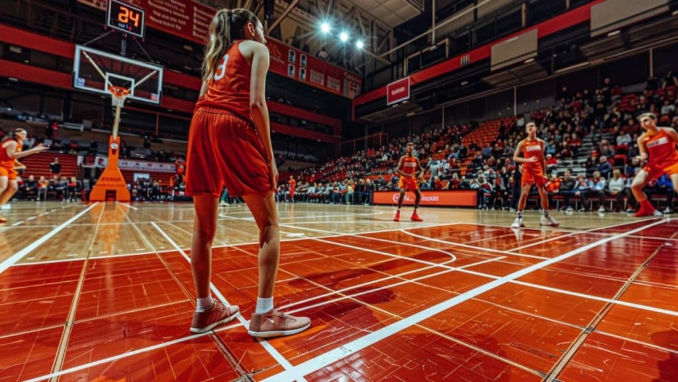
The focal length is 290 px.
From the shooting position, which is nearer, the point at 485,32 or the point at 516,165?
the point at 516,165

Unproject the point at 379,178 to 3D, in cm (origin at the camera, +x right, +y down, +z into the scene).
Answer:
(282, -90, 2008)

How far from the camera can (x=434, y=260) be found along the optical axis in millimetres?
2596

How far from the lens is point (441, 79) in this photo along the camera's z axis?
2077cm

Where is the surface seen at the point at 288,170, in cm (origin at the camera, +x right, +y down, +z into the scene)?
(-555, -221, 3173)

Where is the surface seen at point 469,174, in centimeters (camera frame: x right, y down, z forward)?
(675, -84, 1502)

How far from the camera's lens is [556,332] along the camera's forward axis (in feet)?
4.09

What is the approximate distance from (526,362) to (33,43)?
2706 centimetres

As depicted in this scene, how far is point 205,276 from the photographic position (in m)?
1.37

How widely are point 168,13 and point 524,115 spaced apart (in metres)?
22.7

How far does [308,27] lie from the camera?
22141mm

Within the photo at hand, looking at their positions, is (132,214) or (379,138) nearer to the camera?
(132,214)

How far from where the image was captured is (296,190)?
2575 cm

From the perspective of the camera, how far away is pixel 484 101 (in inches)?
877

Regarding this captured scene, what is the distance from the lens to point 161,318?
1397 millimetres

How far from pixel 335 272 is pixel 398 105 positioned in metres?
24.8

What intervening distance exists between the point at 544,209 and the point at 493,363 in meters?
5.43

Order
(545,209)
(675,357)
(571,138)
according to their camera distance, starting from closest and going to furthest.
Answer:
(675,357) → (545,209) → (571,138)

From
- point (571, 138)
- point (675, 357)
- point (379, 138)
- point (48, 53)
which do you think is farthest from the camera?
point (379, 138)

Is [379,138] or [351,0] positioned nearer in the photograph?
[351,0]

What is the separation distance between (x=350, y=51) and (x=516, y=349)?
2895 cm

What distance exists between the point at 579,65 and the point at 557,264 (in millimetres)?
19924

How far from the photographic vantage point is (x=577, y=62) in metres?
16.2
